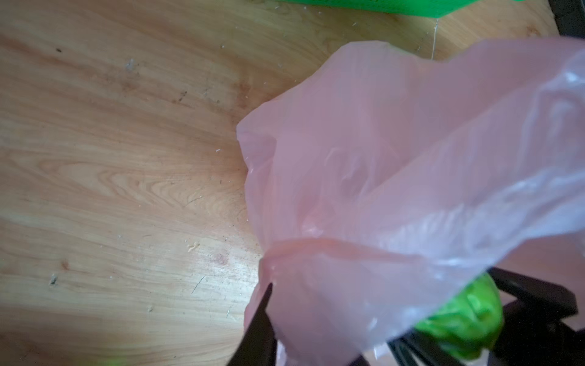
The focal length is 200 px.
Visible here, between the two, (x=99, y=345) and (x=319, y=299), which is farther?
(x=99, y=345)

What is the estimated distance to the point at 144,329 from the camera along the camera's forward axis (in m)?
0.20

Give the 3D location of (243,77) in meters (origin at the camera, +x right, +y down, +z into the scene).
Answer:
(-0.058, -0.099, 0.220)

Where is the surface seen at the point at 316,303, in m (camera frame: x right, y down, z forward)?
(0.007, 0.043, 0.074)

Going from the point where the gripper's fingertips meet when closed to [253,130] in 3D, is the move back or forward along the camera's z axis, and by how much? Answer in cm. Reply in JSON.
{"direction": "forward", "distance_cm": 13.0}

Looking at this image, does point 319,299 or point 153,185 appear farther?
point 153,185

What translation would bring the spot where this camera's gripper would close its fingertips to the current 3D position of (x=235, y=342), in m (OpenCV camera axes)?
(-0.068, 0.123, 0.135)

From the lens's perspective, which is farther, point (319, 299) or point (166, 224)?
point (166, 224)

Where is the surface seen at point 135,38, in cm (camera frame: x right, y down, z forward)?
(-15.2, -12.0, 19.1)

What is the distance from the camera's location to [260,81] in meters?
0.23

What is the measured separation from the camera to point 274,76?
229 mm

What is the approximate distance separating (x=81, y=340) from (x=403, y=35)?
0.47 m

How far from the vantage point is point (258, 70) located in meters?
0.22

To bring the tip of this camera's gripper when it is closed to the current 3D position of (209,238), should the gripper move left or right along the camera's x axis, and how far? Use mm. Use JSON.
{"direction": "left", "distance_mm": 92}

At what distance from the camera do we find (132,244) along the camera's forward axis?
0.20 metres

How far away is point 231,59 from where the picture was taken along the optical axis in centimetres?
21.6

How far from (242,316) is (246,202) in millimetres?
120

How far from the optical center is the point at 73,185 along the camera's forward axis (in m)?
0.18

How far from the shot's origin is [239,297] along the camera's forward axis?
0.23 metres

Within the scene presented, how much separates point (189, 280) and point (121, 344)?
3.09 inches

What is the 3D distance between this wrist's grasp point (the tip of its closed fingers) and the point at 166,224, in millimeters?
171

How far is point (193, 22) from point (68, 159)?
6.49 inches

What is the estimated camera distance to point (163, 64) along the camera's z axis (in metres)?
0.20

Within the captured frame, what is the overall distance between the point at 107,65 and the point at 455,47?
0.43 metres

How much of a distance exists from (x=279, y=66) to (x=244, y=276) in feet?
0.73
